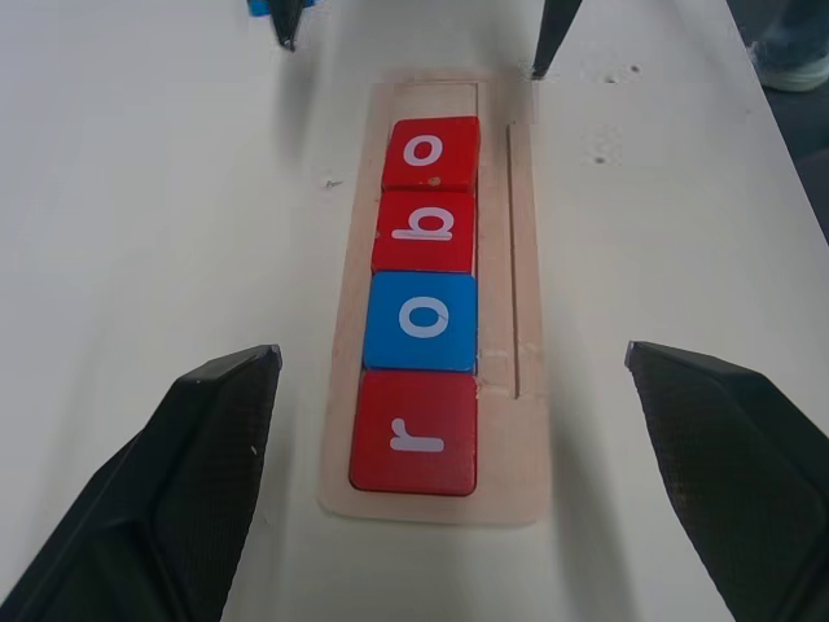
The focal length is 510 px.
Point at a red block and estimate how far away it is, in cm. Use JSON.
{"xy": [416, 428], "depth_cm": 11.7}
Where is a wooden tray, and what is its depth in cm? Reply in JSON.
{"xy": [511, 495], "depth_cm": 11.5}
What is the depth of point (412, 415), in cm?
11.8
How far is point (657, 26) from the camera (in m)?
0.195
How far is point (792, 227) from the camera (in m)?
0.150
